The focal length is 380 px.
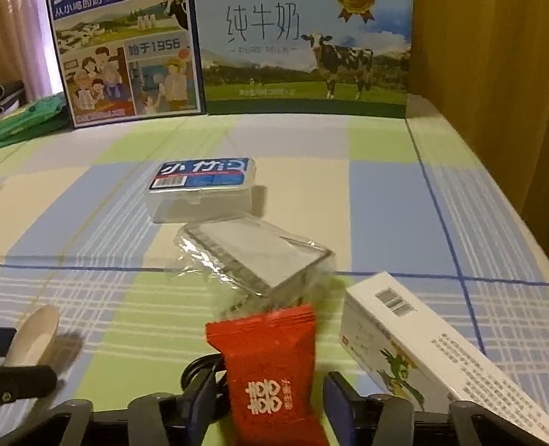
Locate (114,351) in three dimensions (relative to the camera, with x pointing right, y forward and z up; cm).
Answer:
(-9.2, 19.7, -7.1)

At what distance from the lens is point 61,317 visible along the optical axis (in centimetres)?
22.0

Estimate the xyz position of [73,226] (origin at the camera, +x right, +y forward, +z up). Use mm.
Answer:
(-180, 312, 2)

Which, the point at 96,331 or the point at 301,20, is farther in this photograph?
the point at 301,20

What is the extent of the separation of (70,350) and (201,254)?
10.4cm

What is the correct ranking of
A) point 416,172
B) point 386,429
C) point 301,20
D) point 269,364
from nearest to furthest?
point 386,429, point 269,364, point 416,172, point 301,20

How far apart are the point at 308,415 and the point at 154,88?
49.3cm

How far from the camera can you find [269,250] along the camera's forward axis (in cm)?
20.3

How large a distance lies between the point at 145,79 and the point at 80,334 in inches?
16.03

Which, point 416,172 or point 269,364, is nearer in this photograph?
point 269,364

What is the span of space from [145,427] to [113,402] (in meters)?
0.119

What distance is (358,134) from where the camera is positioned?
442mm

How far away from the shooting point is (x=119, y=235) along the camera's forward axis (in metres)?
0.294

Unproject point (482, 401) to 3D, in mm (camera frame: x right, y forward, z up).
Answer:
(81, 120, -65)

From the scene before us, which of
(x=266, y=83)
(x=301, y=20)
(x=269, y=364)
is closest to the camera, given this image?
(x=269, y=364)

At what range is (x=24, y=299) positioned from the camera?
0.237 m

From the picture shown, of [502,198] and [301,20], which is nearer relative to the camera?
[502,198]

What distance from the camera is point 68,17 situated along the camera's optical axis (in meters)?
0.442

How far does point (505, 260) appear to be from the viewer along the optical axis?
24.8 centimetres

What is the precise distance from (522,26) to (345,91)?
378 mm

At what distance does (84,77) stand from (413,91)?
1.718 feet

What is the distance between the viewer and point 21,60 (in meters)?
1.307

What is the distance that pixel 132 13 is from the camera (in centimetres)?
44.5
